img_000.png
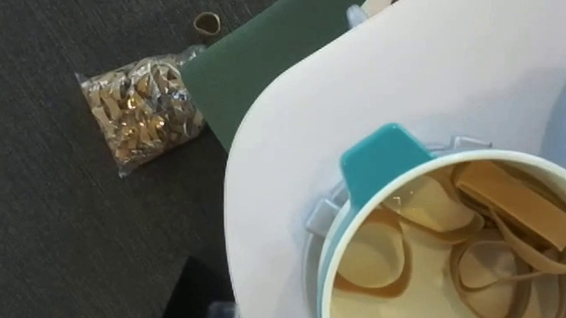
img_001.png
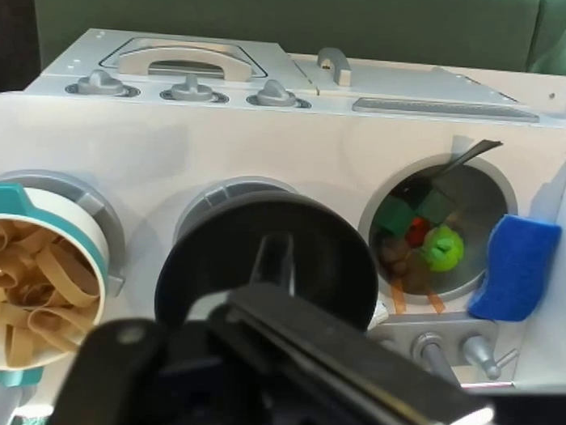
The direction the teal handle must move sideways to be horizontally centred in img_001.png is right.
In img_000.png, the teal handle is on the right.
